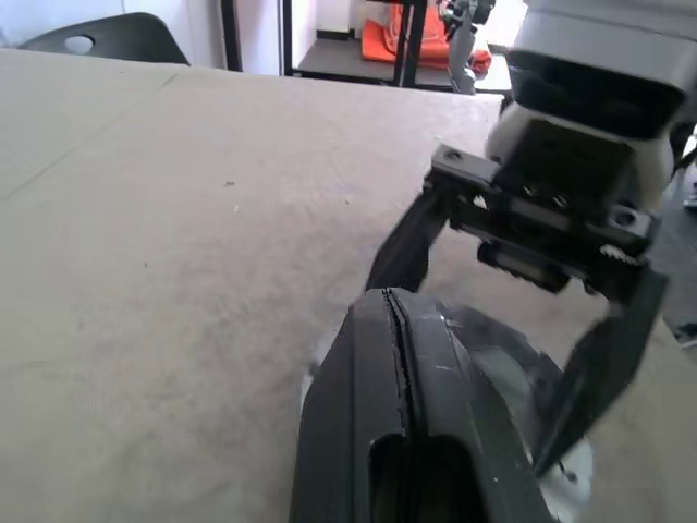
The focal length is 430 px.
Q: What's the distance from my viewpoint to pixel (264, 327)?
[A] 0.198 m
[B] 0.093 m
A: A
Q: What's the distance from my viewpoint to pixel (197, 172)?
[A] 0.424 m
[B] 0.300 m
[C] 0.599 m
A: B
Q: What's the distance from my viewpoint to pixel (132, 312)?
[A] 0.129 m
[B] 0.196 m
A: B
